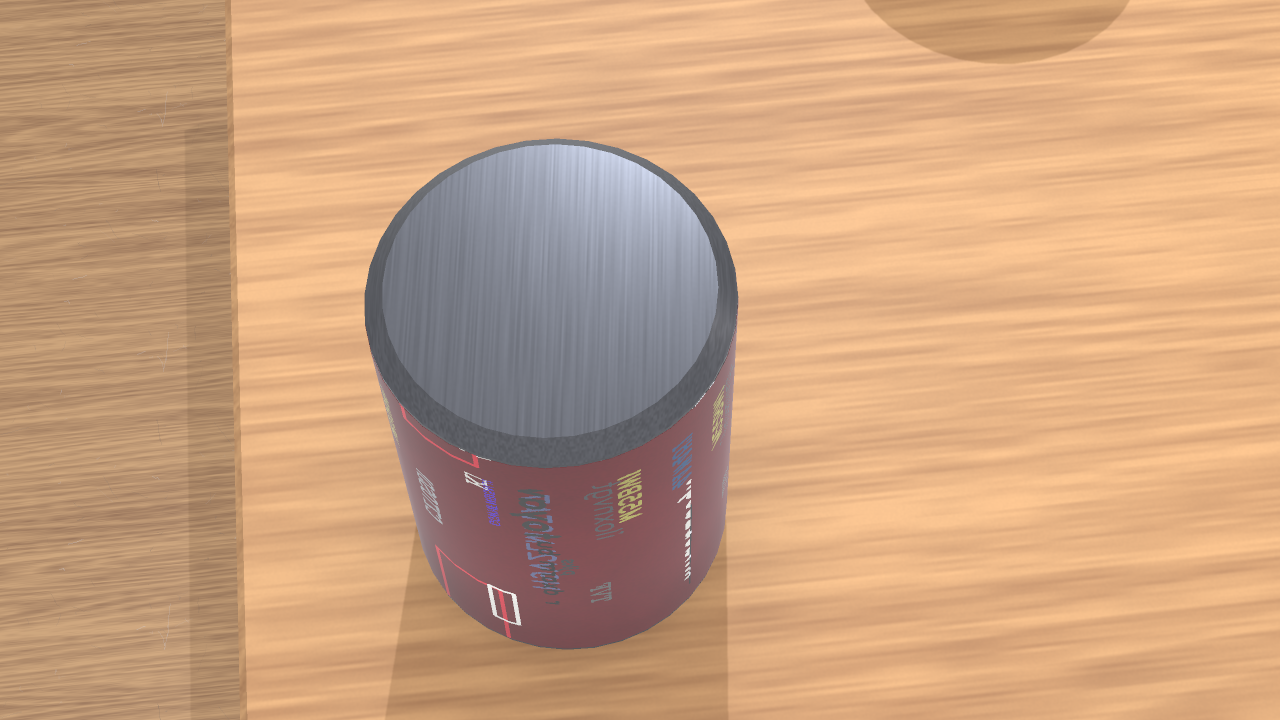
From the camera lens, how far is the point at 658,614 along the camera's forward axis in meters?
0.499

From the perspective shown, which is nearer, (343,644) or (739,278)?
(343,644)

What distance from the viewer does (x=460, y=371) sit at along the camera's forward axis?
0.416 metres

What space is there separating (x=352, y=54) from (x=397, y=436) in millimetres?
174

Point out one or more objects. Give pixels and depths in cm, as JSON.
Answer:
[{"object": "can", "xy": [559, 386], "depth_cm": 41.5}]

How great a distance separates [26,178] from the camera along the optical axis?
146.8cm

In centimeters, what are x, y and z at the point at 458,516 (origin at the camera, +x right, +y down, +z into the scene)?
(-3.8, 3.2, 44.8)

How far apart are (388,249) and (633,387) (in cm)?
5.8

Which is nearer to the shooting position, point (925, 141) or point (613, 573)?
point (613, 573)

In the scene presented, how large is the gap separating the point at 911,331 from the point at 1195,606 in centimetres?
9.7

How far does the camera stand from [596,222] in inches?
16.98

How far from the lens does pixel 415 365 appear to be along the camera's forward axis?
417 millimetres

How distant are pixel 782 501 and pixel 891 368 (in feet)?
0.150

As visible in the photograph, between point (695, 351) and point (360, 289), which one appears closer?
point (695, 351)

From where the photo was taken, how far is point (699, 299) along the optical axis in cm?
42.3

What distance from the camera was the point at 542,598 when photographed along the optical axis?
0.474m

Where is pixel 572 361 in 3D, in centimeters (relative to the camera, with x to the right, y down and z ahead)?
(-1.3, 0.0, 41.7)

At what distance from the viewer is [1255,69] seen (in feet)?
1.900
